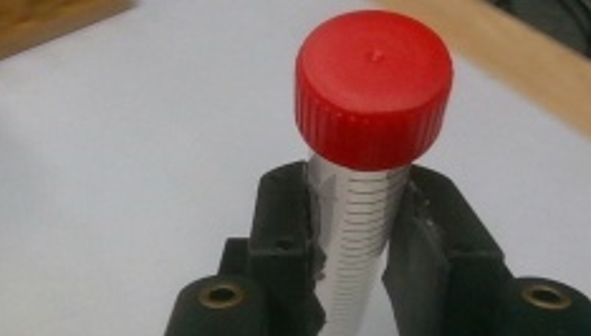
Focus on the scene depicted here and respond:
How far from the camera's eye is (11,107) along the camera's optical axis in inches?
13.05

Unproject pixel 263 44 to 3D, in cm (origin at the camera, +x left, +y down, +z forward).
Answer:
(2.1, -8.4, 37.7)

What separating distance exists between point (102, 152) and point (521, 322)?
0.922ft

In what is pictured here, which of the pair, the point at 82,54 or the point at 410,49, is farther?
the point at 82,54

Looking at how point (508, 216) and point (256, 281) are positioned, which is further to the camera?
point (508, 216)

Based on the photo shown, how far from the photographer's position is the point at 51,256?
26.6 cm

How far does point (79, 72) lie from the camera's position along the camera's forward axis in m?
0.354

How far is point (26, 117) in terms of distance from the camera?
327 millimetres

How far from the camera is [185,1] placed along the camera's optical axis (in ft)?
1.335

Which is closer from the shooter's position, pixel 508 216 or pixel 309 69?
pixel 309 69

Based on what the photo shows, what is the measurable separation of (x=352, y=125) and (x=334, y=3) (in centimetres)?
36.7

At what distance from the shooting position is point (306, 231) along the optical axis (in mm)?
81

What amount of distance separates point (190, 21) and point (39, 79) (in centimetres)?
10.9

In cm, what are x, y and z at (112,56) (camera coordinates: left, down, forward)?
(12.1, -7.3, 36.4)

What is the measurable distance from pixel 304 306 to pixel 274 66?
0.980ft

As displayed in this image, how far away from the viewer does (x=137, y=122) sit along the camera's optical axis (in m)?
0.326

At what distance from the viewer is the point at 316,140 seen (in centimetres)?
6.8

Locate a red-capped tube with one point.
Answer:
[367, 183]
